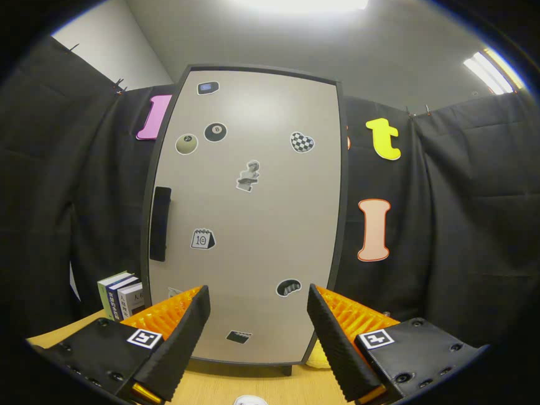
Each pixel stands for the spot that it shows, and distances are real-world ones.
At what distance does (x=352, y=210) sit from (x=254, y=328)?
69.6cm

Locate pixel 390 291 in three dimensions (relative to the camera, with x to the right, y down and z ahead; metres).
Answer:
(0.560, 0.463, 0.736)

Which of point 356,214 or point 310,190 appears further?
point 356,214

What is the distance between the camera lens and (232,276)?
0.353 metres

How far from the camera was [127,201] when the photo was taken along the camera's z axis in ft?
2.663

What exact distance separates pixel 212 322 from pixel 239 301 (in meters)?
0.088

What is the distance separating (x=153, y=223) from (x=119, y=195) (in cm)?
74.2

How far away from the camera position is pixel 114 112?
0.851 m

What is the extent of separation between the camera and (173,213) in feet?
1.131

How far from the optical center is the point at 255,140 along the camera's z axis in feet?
1.225

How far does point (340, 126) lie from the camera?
0.393 metres

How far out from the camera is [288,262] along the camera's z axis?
1.202ft

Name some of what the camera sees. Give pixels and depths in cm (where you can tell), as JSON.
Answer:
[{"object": "shoe cabinet", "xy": [246, 219], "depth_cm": 36.3}, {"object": "wooden table", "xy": [208, 402]}, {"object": "dark vertical handle", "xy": [161, 223], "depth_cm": 31.1}]

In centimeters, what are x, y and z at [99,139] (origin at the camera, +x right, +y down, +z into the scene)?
(-94.9, -41.7, 78.6)

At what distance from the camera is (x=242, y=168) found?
367mm

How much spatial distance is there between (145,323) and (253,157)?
344 millimetres

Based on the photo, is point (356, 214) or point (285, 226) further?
point (356, 214)
